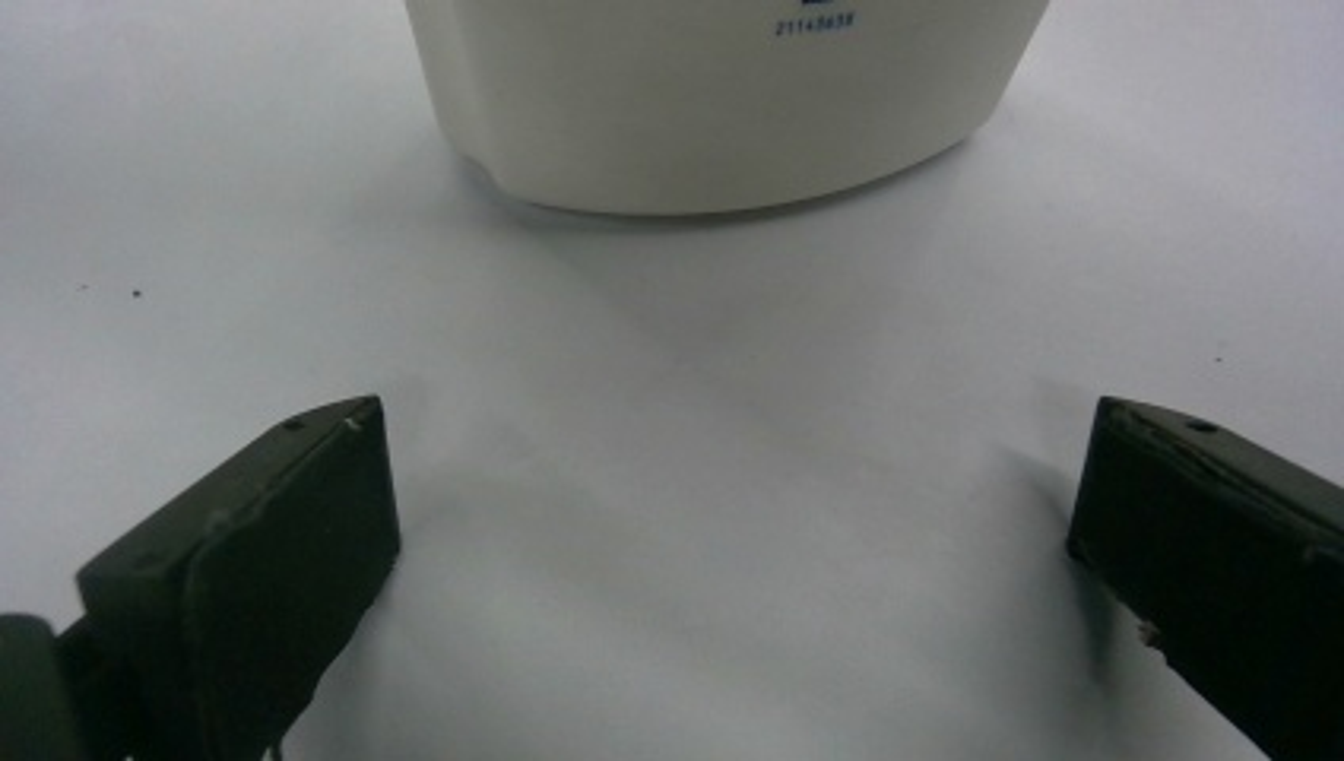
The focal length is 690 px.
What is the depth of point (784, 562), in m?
0.095
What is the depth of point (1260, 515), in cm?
6.0
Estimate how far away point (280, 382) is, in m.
0.106
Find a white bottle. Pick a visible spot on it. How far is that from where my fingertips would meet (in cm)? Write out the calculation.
Where the fingertips would meet: pixel (725, 420), depth ≈ 11.2 cm
White bottle: pixel (632, 106), depth ≈ 9.5 cm
Forward = object depth - fingertip depth = 9.5 - 11.2 = -1.7 cm
Right of the fingertips ≈ -1.4 cm
Down from the fingertips ≈ -4.4 cm
Total distance = sqrt(forward^2 + right^2 + down^2) = sqrt((-1.7)^2 + (-1.4)^2 + (-4.4)^2) = 4.9 cm
